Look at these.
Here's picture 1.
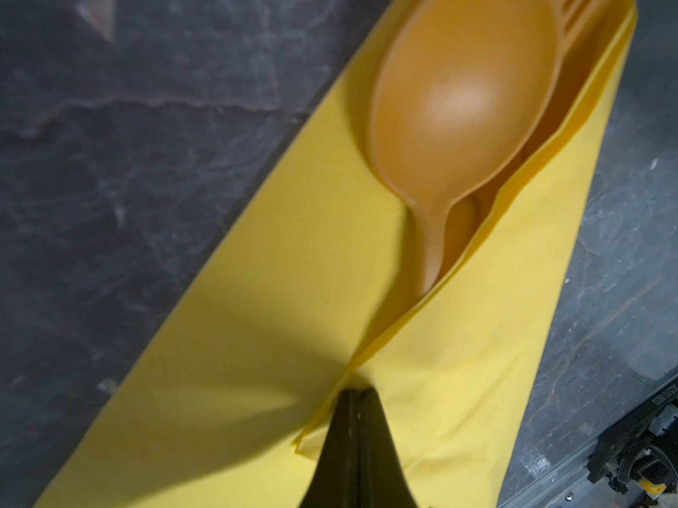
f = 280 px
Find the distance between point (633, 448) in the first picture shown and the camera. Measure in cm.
27.3 cm.

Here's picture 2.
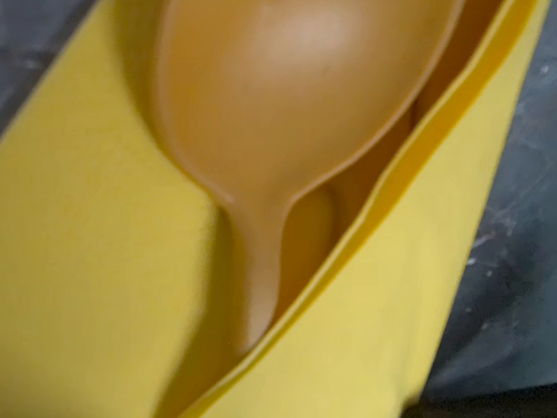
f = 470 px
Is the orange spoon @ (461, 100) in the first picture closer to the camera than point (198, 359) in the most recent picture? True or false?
True.

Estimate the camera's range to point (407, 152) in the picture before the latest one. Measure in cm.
6.2 cm.

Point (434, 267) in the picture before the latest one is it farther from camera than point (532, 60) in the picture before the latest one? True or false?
True.

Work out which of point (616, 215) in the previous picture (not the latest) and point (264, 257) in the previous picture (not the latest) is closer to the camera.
Point (264, 257) in the previous picture (not the latest).

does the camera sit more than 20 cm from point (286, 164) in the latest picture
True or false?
False.

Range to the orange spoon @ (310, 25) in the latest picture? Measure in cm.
6.5 cm.

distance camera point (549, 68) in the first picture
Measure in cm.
5.9 cm.

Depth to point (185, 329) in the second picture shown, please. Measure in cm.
7.7 cm.

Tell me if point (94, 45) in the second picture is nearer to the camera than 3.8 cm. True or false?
False.

